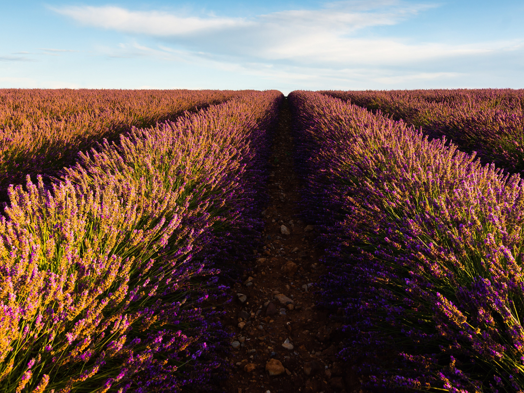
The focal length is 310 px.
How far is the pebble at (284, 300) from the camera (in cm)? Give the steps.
Endpoints: (277, 294), (293, 303)
Physical size ≈ 17.0 cm
Apparent size = √((293 − 277)² + (303 − 294)²) = 18 px
Distance from the camera = focal length × physical size ÷ apparent size = 310 × 17.0 ÷ 18 = 292.8 cm
